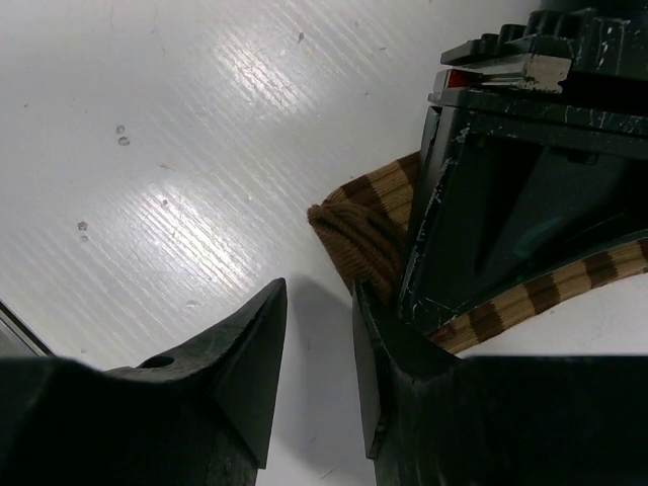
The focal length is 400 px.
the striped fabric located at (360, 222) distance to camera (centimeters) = 15.6
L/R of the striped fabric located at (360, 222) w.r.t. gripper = right
